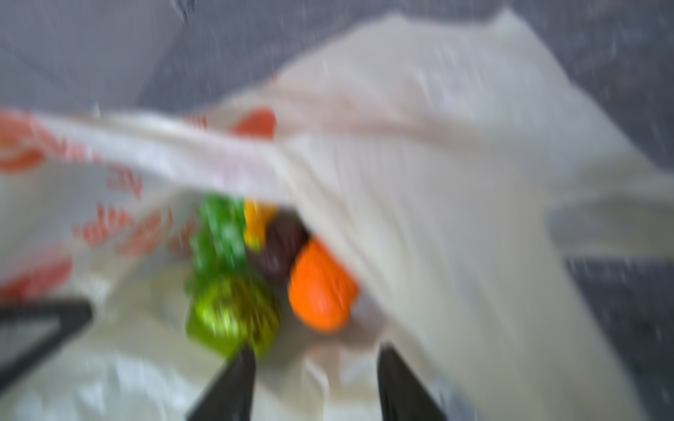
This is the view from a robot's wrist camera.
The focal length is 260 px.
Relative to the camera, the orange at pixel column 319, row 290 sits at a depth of 7 inches.
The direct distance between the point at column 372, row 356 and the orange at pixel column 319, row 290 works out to 2 inches.
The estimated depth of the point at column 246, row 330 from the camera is 7 inches.
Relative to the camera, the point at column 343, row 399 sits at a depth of 6 inches.
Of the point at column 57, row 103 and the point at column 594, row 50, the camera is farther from the point at column 57, row 103.
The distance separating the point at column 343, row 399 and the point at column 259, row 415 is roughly 2 inches.
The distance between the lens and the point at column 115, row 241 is 7 inches.
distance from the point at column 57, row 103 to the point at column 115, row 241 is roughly 17 inches
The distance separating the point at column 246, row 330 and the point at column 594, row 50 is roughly 15 inches.
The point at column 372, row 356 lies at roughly 7 inches from the camera.
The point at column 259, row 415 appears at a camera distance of 6 inches.
